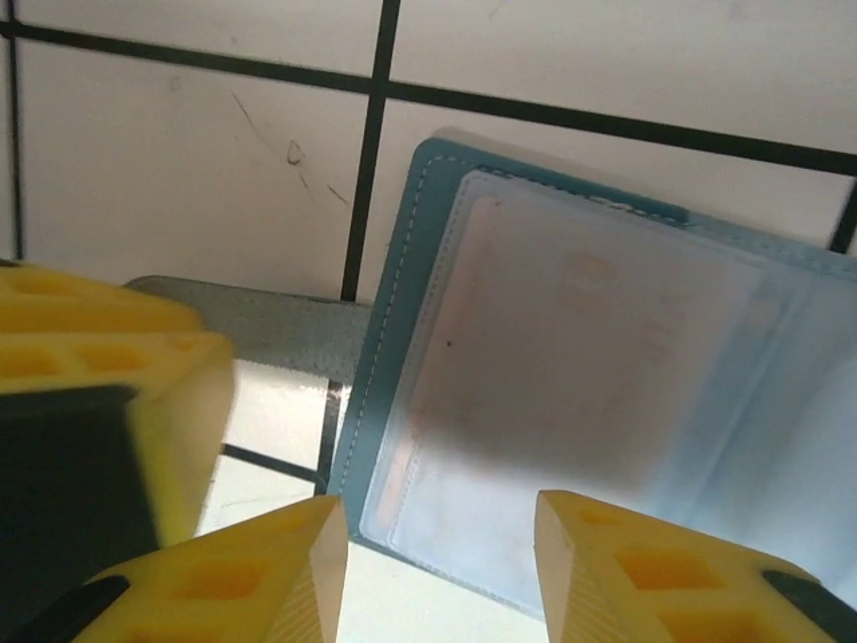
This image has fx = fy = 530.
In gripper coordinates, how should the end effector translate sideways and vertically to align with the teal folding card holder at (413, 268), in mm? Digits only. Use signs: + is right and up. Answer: (-6, 31)
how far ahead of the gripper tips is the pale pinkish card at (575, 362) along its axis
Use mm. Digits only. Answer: 32
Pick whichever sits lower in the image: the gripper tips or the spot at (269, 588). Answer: the spot at (269, 588)
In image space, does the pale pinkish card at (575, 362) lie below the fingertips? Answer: no
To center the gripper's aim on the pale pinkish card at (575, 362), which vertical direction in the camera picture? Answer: up
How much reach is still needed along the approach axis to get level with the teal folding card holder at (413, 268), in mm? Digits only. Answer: 46
